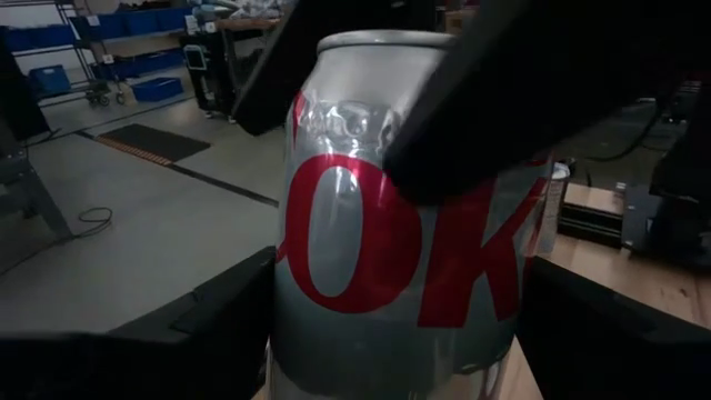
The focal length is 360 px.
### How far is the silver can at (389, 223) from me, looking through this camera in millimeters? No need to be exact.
68 millimetres

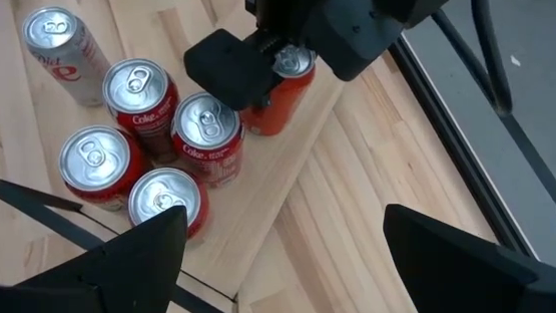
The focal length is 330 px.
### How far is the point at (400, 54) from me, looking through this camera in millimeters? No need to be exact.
515 millimetres

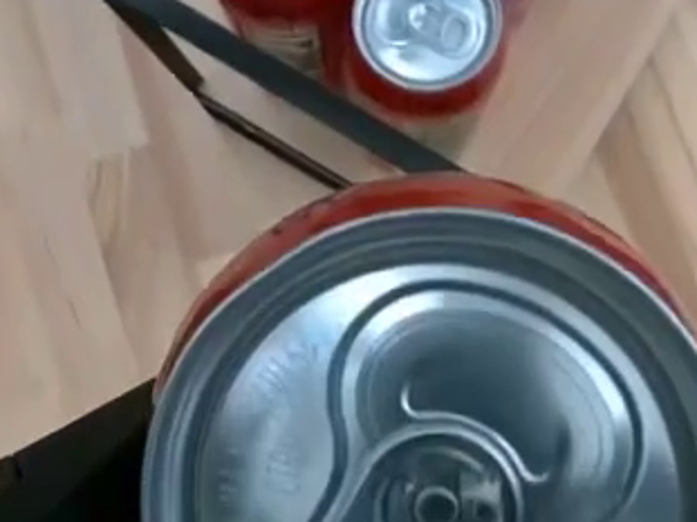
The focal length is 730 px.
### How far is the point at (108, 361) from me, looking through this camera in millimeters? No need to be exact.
427 millimetres

